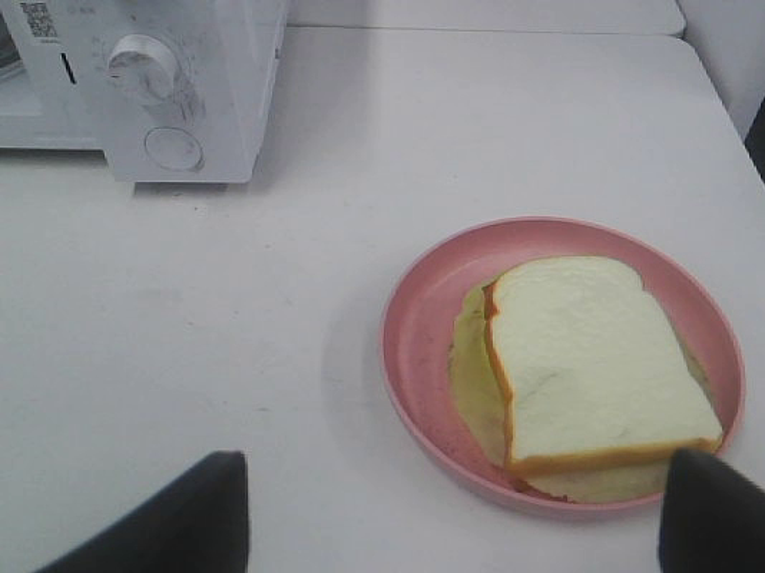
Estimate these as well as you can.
To reach the pink plate at (424, 304), the microwave at (161, 85) would have to move horizontally in the image, toward the right.
Sliding the microwave at (161, 85) over to the pink plate at (424, 304) would move it in the image in this vertical direction: down.
Which way the round button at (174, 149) moves to reach the pink plate at (424, 304), left or right in the image: right.
The vertical direction in the picture that takes the round button to the pink plate at (424, 304) is down.
